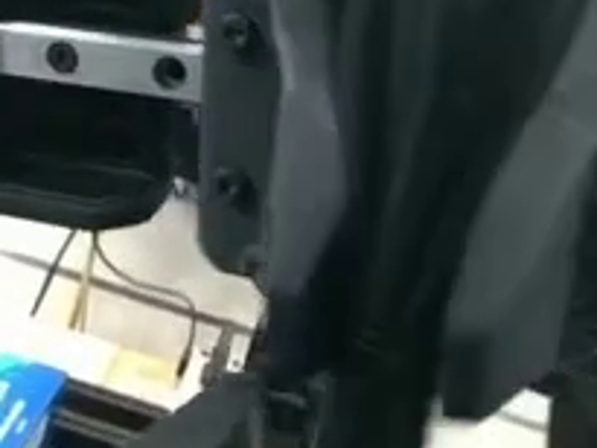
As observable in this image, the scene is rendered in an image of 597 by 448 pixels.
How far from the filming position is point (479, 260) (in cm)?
10.0

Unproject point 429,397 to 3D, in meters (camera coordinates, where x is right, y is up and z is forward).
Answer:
(0.014, -0.018, 0.099)

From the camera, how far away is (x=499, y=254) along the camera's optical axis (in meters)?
0.102

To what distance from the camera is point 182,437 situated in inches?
3.41

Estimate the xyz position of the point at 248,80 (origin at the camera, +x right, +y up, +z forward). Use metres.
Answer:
(-0.007, 0.021, 0.136)

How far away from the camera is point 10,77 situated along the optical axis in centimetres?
16.6

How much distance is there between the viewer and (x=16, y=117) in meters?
0.171

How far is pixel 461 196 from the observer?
101mm

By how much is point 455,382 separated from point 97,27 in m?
0.097

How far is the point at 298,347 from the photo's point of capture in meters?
0.099

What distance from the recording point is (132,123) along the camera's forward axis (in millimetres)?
172

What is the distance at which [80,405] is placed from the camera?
73.4 centimetres

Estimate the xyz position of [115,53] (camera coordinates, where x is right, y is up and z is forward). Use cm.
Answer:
(-3.1, 2.9, 16.0)
